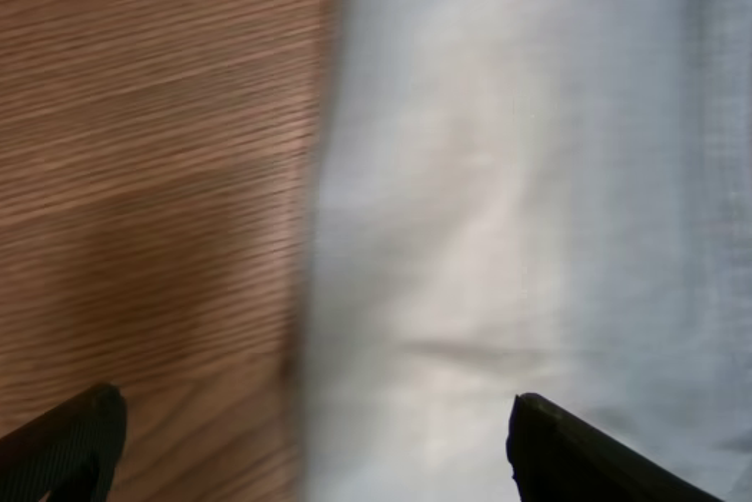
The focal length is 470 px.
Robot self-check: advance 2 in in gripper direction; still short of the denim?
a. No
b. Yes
b. Yes
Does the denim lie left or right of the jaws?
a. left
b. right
b. right
